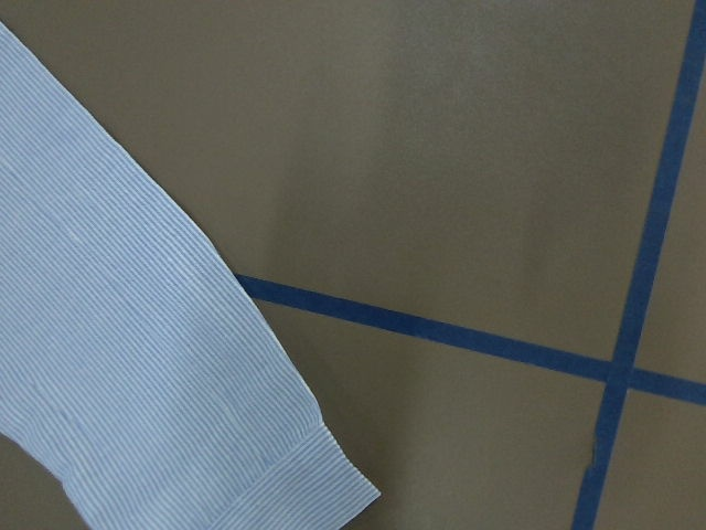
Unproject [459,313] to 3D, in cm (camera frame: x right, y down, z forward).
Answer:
(5.0, 2.4, 24.3)

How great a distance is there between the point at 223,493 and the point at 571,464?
167mm

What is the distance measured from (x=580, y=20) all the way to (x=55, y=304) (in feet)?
0.965

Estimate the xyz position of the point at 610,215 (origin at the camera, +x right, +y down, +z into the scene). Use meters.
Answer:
(0.119, -0.022, 0.237)

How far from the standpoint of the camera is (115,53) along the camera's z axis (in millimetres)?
260

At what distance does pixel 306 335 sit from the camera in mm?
250

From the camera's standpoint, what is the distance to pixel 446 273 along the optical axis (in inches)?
9.61

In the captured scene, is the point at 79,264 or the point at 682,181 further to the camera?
the point at 79,264

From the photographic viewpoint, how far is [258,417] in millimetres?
249

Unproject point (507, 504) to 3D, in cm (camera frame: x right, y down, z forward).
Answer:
(7.2, 11.4, 24.1)

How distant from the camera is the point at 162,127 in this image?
0.258m

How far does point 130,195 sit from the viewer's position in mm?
258

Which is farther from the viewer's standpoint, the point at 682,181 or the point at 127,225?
the point at 127,225

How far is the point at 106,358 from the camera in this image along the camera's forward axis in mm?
259

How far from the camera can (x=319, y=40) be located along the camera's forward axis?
250 mm

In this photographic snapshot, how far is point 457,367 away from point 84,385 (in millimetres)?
188

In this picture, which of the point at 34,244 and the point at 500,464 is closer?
the point at 500,464

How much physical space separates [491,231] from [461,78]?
0.244ft

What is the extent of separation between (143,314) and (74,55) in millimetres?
138

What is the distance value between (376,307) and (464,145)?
0.088 m

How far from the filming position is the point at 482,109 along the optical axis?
24.3 cm
